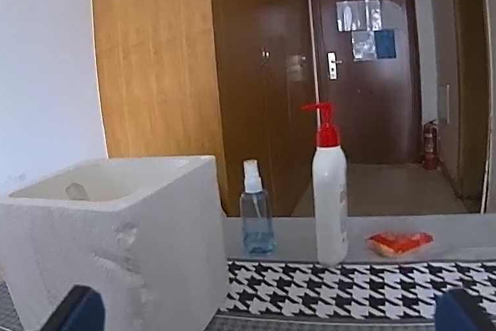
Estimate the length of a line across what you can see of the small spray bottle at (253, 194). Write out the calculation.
Actual size ≈ 13.1 cm
Opposite edges: (250, 159), (260, 254)
Size in the image = √((260 - 250)² + (254 - 159)²) = 96 px
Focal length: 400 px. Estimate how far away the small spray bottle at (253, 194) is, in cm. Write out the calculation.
Depth = focal length · actual size / size in the image = 400 · 13.1 / 96 = 54.6 cm
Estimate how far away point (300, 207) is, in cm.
288.4
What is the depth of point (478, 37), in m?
2.410
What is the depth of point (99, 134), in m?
1.697
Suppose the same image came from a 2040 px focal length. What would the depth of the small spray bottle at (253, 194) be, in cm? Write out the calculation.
Depth = focal length · actual size / size in the image = 2040 · 13.1 / 96 = 278.4 cm
